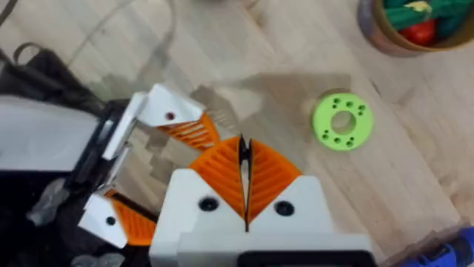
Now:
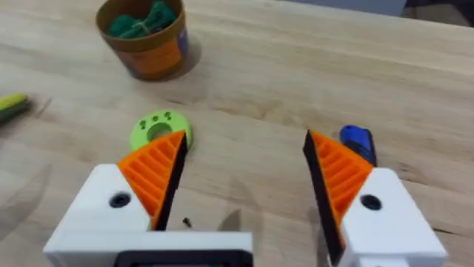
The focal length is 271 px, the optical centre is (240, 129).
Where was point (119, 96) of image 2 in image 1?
hidden
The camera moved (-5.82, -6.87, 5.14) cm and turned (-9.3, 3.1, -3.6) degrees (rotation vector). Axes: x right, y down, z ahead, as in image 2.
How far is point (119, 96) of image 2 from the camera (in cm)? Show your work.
Same point in image 1: hidden, so can't triangulate
Depth ≈ 37.2 cm
